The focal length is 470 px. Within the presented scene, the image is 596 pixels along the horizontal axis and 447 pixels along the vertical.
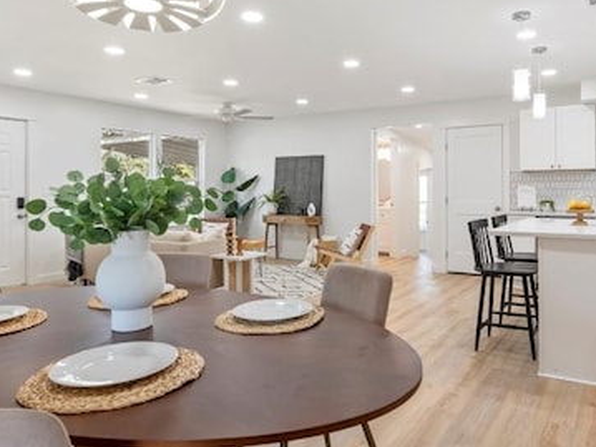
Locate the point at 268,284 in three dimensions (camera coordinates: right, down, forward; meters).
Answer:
(-0.34, 0.75, 6.05)

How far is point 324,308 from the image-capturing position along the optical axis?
1.99m

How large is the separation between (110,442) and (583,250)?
2.85 meters

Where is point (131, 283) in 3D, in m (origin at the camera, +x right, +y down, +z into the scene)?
(-0.51, 0.18, 1.55)

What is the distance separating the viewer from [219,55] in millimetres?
4491

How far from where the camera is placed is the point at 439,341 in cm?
373

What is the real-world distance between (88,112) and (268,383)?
22.0 feet

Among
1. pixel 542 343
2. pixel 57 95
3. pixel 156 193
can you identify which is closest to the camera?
pixel 156 193

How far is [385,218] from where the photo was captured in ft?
28.7

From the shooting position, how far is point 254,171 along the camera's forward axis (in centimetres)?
879

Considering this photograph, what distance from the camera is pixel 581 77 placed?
16.1ft

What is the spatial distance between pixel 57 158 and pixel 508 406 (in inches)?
244

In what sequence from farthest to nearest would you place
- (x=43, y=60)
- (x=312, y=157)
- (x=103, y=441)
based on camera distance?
(x=312, y=157), (x=43, y=60), (x=103, y=441)

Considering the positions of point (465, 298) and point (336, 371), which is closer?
point (336, 371)

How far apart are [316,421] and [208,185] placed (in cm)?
805

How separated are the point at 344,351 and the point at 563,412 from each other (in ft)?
6.15

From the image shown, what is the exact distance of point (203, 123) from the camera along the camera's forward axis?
8.57m

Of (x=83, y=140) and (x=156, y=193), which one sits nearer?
(x=156, y=193)

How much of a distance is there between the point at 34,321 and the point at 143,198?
1.90 ft

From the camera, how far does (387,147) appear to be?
8.81 meters

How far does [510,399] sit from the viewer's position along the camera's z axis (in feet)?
8.80

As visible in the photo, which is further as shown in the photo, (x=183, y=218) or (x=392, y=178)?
(x=392, y=178)

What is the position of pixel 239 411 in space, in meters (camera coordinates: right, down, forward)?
(-0.11, 0.38, 1.00)
